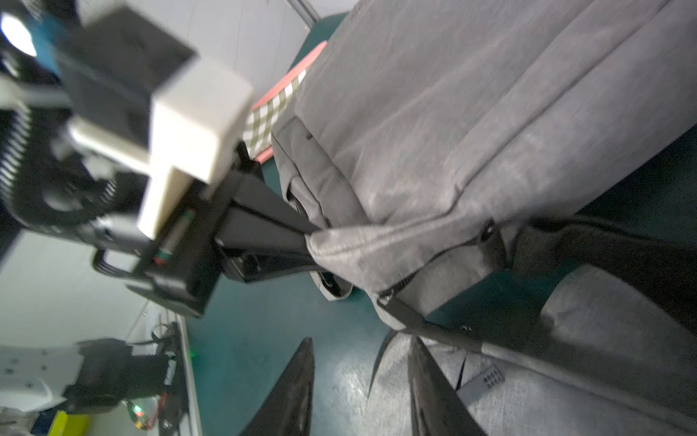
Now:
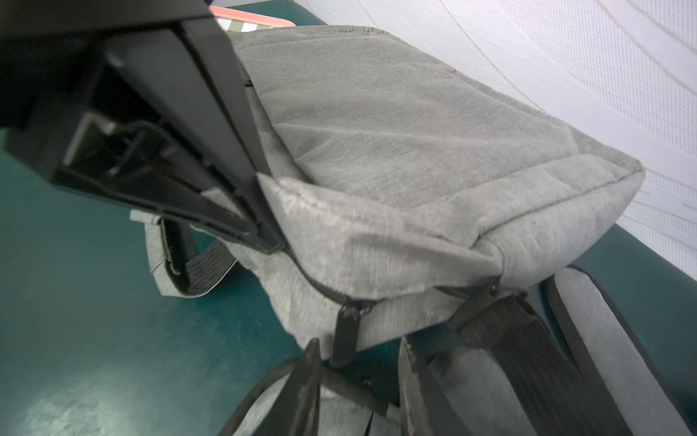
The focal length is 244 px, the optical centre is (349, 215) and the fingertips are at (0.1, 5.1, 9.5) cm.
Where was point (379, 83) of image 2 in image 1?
[393, 47]
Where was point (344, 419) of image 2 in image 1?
[443, 359]
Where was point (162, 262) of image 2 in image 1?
[320, 282]
